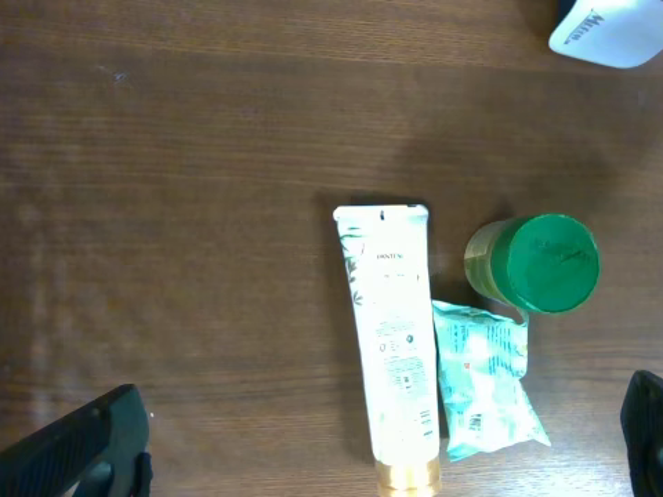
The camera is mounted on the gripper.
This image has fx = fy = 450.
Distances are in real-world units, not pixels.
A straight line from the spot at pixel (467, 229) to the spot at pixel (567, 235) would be 4 inches long.
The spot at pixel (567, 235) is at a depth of 11 inches.
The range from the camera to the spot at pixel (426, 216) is 14 inches.
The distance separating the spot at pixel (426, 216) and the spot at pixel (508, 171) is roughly 3 inches.
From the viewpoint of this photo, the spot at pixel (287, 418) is 14 inches away.
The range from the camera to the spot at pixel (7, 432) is 14 inches.
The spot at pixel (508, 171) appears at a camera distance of 14 inches.
